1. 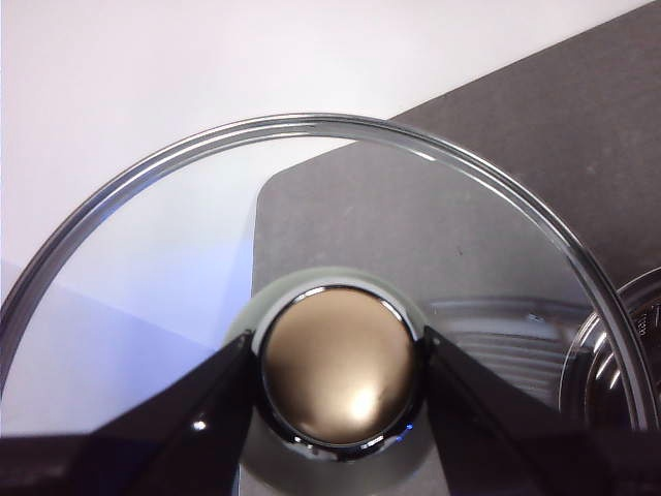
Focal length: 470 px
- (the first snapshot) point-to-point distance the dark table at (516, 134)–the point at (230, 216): 46 cm
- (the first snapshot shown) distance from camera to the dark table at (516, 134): 65 cm
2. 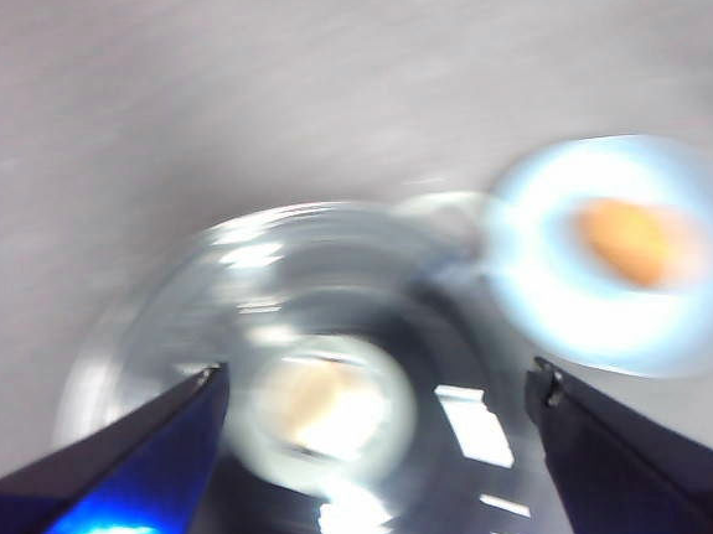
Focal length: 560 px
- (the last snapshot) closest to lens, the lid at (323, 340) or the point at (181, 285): The lid at (323, 340)
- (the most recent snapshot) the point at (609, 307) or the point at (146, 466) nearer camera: The point at (146, 466)
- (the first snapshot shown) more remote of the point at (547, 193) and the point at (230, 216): The point at (230, 216)
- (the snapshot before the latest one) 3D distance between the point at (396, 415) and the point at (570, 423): 4 cm
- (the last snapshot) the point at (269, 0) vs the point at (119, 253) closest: The point at (119, 253)
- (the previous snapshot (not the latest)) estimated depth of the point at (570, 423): 8 cm
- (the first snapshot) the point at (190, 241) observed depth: 81 cm
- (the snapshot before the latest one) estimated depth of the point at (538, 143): 63 cm
